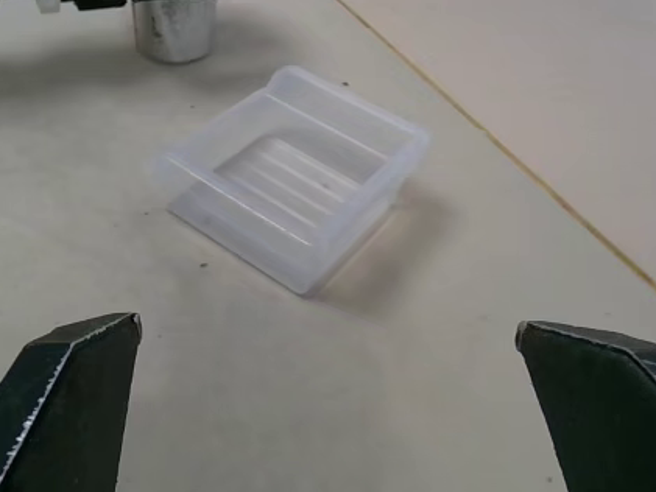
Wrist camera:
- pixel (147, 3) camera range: 35.7 cm
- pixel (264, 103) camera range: 35.9 cm
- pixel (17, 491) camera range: 5.7 cm
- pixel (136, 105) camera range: 36.3 cm
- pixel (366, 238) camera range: 31.2 cm
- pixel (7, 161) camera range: 31.4 cm
